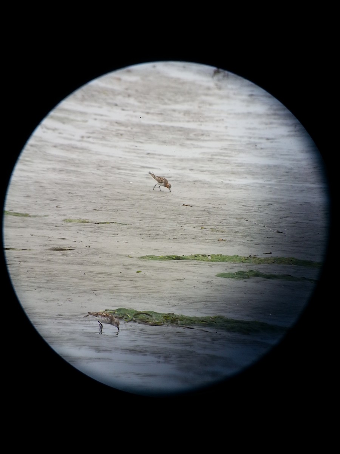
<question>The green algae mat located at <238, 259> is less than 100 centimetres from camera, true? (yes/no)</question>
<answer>no</answer>
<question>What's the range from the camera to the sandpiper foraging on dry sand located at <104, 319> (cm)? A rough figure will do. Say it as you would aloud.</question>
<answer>two hundred sixteen centimetres</answer>
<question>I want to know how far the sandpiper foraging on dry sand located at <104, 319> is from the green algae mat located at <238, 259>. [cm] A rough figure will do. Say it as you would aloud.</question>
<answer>seventy-four centimetres</answer>
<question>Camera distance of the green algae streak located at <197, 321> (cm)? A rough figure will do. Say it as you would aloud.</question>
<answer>two hundred eighteen centimetres</answer>
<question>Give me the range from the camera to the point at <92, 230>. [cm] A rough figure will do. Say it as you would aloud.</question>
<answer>two hundred twenty-seven centimetres</answer>
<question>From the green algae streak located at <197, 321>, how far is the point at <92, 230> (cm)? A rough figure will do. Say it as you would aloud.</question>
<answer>seventy-one centimetres</answer>
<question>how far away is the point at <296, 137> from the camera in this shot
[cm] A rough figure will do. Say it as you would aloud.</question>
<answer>two hundred twenty-two centimetres</answer>
